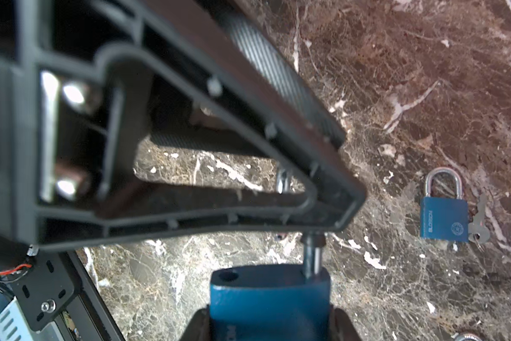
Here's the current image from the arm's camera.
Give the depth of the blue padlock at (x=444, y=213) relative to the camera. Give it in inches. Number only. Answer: 10.0
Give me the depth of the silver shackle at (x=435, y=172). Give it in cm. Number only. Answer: 26.6
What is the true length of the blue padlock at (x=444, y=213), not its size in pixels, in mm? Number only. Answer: 62
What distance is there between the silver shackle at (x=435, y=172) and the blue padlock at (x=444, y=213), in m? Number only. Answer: 0.036
